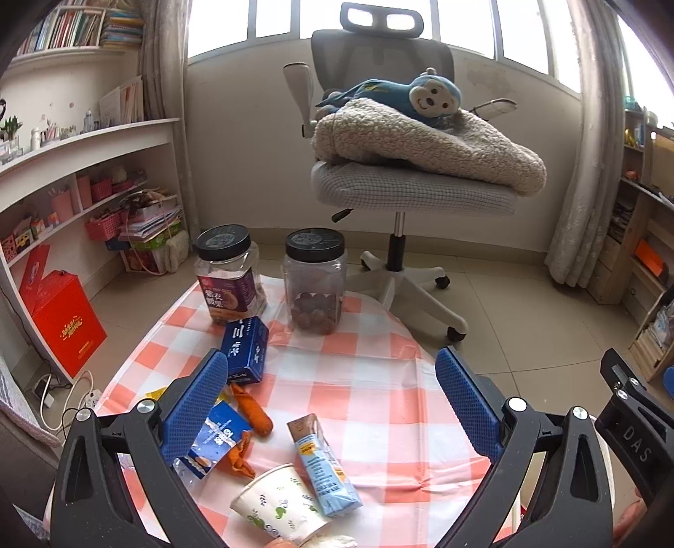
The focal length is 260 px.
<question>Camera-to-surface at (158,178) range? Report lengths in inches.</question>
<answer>43.3 inches.</answer>
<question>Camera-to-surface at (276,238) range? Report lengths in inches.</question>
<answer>53.5 inches.</answer>
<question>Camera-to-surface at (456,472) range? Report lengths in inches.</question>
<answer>8.9 inches.</answer>
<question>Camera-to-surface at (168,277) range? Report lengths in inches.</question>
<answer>43.5 inches.</answer>
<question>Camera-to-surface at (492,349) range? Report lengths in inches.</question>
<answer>28.5 inches.</answer>
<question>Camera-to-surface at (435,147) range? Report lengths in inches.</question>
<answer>16.0 inches.</answer>
